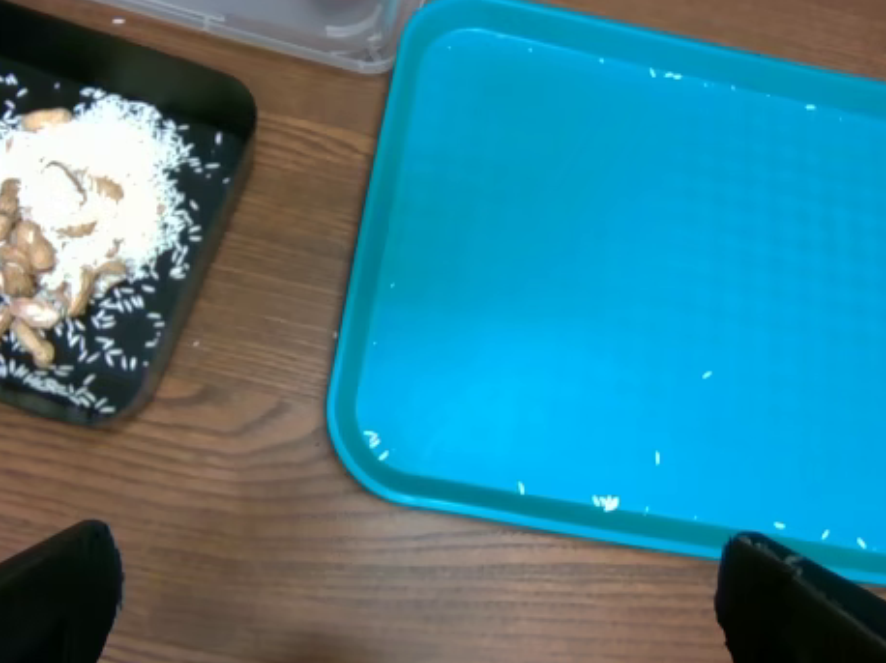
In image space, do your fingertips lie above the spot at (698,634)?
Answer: Yes.
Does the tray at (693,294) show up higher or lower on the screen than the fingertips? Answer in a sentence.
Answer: The tray at (693,294) is higher in the image.
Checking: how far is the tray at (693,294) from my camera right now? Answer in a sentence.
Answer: Looking through the camera, the tray at (693,294) is about 14.2 inches away.
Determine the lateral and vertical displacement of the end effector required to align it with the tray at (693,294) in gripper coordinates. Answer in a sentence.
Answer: The alignment correction needed for the tray at (693,294) in the tool frame is 6.2 inches right and 2.6 inches down.
